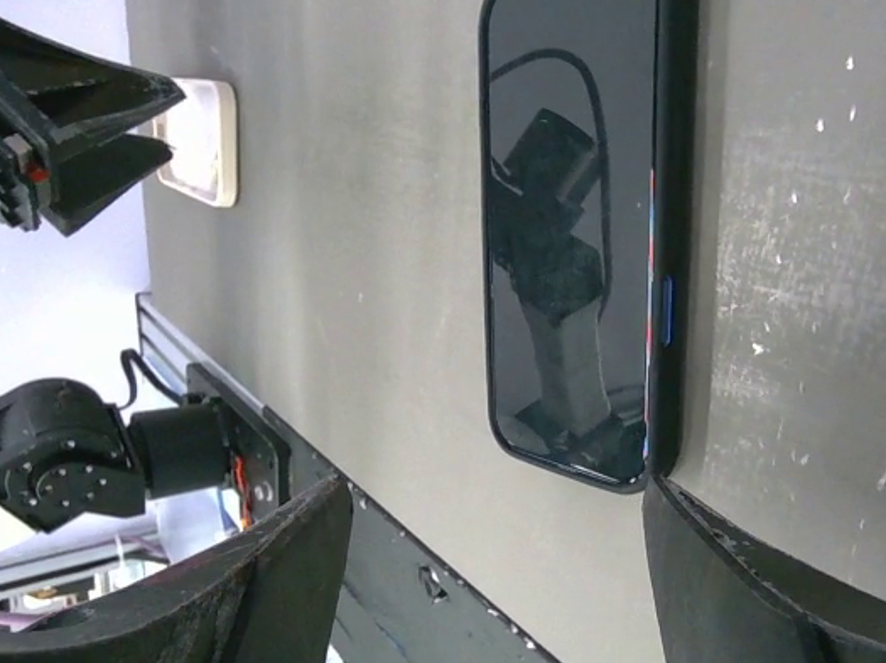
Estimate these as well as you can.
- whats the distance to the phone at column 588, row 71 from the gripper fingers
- 11.4 centimeters.
